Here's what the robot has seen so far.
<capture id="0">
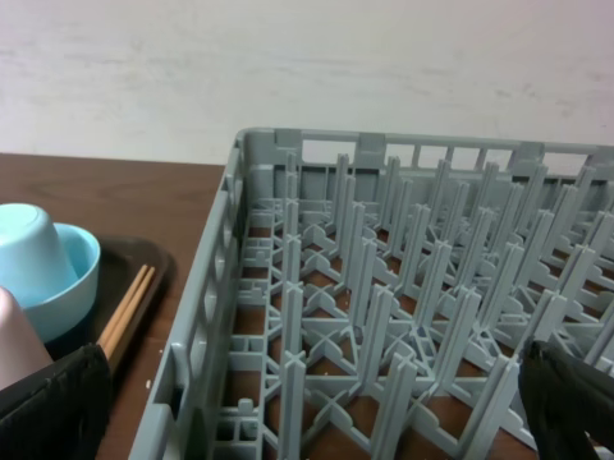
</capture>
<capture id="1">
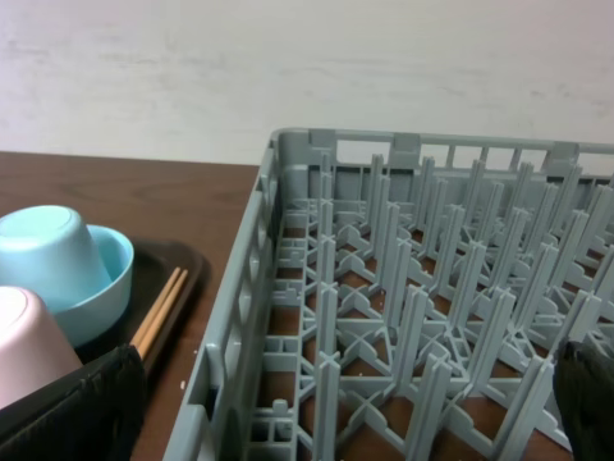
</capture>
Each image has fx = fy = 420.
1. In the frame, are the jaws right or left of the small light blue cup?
right
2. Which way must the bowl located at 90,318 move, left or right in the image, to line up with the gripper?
right
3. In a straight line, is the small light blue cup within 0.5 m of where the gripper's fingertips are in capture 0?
yes
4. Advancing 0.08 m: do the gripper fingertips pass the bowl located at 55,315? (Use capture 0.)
no
